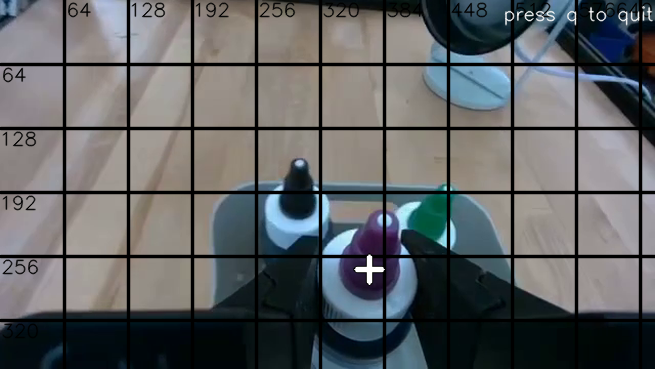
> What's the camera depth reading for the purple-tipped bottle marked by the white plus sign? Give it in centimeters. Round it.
8 centimetres
